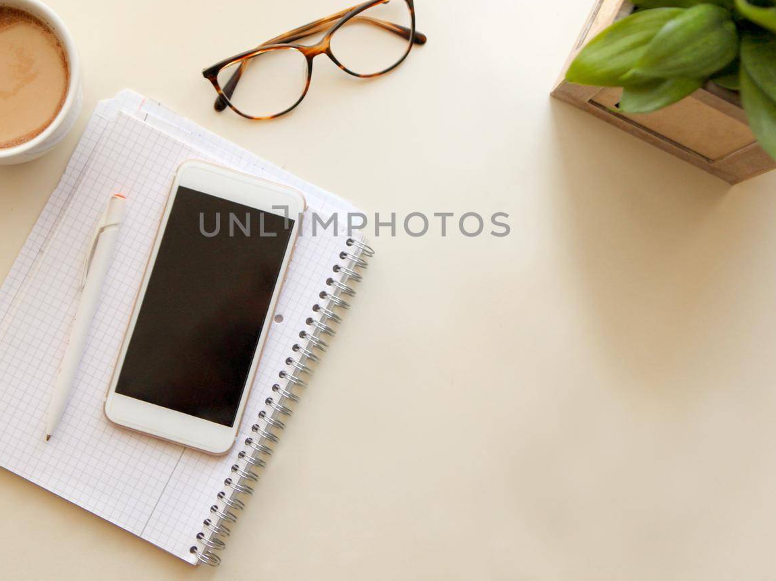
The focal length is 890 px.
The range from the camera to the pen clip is 477 mm.
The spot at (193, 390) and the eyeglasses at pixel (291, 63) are 189 mm apart.
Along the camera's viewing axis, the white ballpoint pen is 476 mm out.
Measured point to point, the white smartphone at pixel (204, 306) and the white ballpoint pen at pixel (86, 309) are 63 mm apart.
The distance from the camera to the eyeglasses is 505 mm.
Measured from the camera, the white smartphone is 482 mm away.
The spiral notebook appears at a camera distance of 482 mm.
